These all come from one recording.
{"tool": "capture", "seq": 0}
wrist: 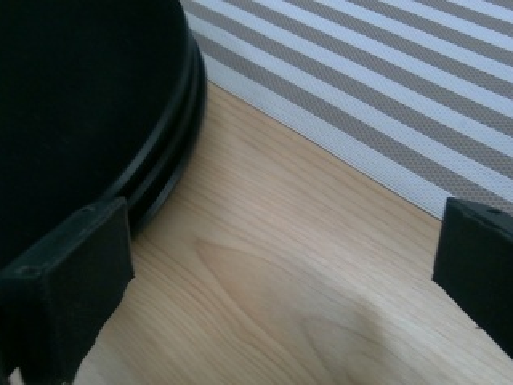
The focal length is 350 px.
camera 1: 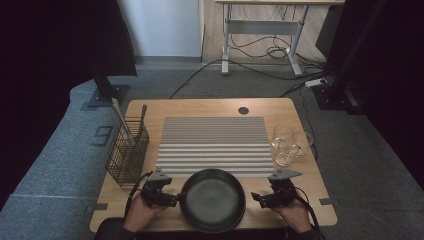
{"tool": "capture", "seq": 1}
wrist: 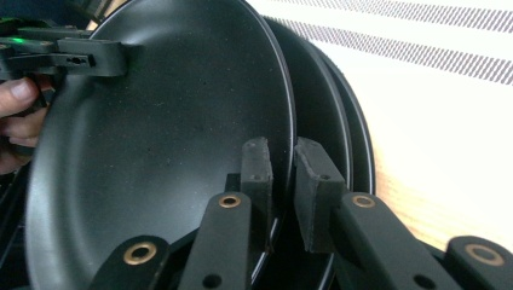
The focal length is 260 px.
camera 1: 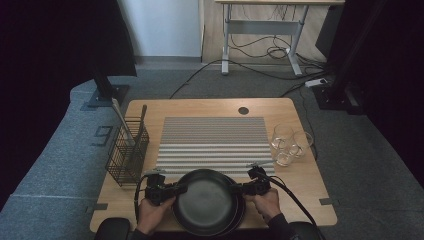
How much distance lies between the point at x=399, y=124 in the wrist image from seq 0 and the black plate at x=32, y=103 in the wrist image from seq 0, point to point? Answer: It's about 19.5 centimetres.
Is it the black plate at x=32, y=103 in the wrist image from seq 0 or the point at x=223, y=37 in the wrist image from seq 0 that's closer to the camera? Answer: The black plate at x=32, y=103 in the wrist image from seq 0 is closest.
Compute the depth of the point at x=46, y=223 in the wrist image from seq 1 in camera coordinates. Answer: 19.0 centimetres from the camera.
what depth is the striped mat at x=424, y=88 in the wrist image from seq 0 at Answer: Somewhere near 18.7 centimetres.
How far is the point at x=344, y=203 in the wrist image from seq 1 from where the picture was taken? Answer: It's about 7.0 centimetres away.
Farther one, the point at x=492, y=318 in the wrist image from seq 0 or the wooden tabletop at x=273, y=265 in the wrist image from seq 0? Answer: That's the wooden tabletop at x=273, y=265 in the wrist image from seq 0.
